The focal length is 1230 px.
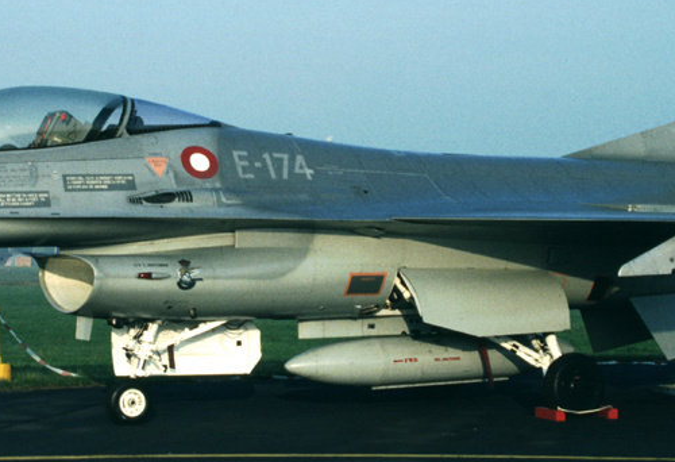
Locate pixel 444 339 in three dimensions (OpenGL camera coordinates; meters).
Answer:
(1.22, -1.24, -14.29)

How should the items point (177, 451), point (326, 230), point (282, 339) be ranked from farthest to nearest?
point (282, 339)
point (326, 230)
point (177, 451)

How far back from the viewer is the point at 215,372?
12.9m

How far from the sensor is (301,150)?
13592 millimetres

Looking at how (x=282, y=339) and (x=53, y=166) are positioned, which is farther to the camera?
(x=282, y=339)

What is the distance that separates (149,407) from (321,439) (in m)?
2.08

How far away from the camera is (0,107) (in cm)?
1202

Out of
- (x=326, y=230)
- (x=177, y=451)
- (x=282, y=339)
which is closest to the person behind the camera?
(x=177, y=451)

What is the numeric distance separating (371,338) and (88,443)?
3851 millimetres

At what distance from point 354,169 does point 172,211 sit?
8.03 feet

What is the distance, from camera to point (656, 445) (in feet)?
38.0

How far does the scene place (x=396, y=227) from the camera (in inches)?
514

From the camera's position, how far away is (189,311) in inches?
495

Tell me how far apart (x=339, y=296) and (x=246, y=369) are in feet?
4.18

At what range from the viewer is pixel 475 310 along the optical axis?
13.3m

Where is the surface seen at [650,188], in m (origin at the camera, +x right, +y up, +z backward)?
(3.79, 0.53, -15.10)

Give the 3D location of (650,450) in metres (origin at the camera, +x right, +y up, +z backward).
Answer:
(2.78, -1.94, -11.26)

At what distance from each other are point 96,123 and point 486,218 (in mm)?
4105

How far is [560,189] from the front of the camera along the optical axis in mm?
14723

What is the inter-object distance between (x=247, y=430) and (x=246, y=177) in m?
2.61

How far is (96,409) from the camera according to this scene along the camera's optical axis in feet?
45.6

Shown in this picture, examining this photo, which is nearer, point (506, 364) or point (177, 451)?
point (177, 451)

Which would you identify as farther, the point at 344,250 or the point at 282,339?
the point at 282,339
